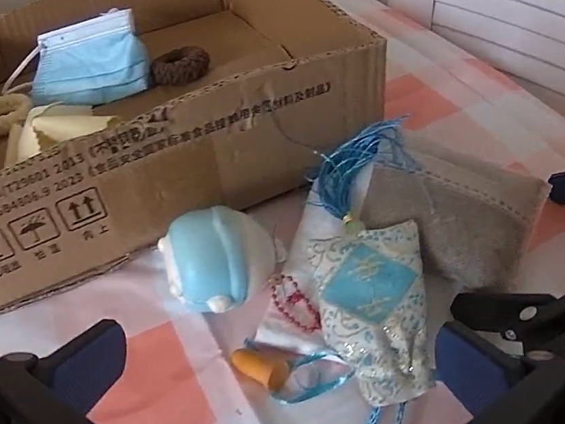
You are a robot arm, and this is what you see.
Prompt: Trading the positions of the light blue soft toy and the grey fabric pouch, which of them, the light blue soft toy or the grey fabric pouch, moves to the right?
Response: the light blue soft toy

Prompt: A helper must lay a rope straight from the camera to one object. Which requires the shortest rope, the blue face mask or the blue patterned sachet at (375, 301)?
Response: the blue patterned sachet

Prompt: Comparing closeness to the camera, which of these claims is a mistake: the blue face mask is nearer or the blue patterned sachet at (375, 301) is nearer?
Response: the blue face mask is nearer

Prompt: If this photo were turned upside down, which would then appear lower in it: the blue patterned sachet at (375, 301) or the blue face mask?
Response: the blue face mask

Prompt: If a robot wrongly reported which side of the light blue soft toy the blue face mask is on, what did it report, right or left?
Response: right

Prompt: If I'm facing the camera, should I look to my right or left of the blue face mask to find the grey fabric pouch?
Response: left

